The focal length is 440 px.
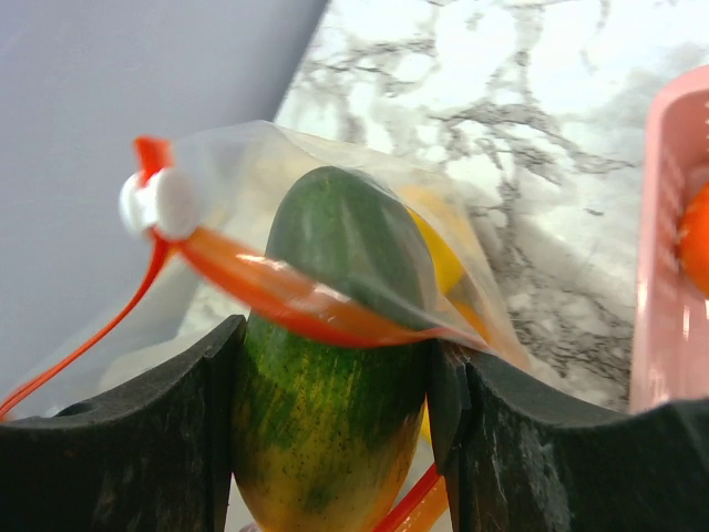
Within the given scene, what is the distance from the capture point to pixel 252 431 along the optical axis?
10.6cm

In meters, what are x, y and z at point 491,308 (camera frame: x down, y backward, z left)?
(0.028, -0.299, -0.093)

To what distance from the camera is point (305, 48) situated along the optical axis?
0.512m

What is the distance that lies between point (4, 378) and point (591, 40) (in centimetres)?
67.4

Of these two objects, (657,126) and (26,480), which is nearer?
(26,480)

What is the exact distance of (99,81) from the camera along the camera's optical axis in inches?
16.06

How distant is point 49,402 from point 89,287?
182mm

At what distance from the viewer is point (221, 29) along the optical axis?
1.462 feet

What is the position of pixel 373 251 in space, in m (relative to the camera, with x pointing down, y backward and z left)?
(-0.004, -0.109, -0.004)

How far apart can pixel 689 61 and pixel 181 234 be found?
0.296m

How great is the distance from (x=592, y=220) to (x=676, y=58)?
0.337 feet

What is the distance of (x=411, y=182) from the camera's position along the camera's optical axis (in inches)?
13.72

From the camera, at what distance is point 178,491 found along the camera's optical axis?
0.259 feet

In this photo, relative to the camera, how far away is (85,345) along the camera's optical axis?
1.798 feet

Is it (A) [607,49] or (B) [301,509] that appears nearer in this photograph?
(B) [301,509]

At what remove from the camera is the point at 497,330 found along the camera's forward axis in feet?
0.956

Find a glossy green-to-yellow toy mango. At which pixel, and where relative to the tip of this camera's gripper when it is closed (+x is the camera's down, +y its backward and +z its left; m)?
(327, 444), offset (0.023, 0.048, 0.000)

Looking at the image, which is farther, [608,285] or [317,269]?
[608,285]
